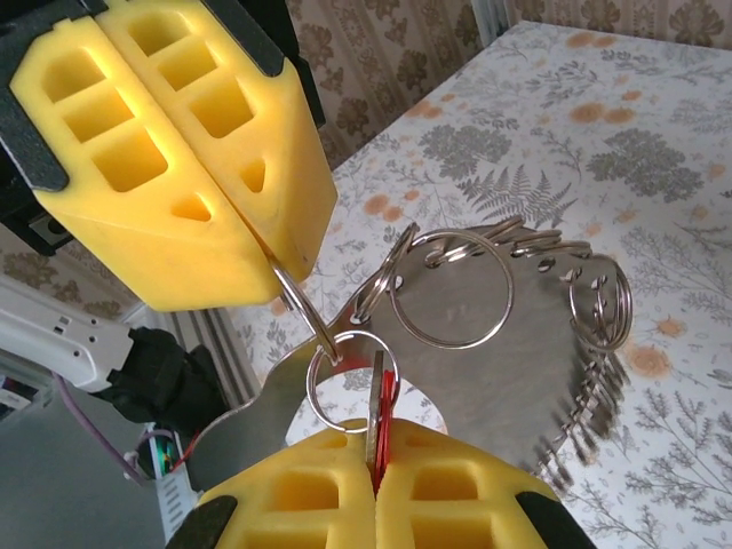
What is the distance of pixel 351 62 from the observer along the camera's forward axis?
0.759m

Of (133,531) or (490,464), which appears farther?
(133,531)

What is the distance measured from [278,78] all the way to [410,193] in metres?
0.567

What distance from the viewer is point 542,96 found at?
0.642m

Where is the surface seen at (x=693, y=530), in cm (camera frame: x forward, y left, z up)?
(30.4, -22.3, -17.6)

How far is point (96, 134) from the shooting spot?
3.24 inches

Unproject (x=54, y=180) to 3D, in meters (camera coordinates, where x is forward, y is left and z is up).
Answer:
(0.075, 0.053, 0.016)

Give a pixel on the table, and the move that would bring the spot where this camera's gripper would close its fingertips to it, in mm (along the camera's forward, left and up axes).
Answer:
(641, 137), offset (427, -319, 196)

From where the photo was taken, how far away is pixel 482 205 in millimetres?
567

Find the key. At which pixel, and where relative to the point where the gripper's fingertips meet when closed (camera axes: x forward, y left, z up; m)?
[383, 418], offset (-0.013, -0.001, 0.010)

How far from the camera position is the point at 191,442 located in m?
0.527

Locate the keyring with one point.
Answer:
(303,315)

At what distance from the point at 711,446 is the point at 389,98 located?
712 millimetres

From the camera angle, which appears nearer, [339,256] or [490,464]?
[490,464]

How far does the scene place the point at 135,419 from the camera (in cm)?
47.3

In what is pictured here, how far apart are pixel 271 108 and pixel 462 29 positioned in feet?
2.893

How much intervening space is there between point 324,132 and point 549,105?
379 millimetres

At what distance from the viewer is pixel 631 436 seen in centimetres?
35.1

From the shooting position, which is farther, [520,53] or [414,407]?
[520,53]

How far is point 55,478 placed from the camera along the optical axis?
60.9 cm
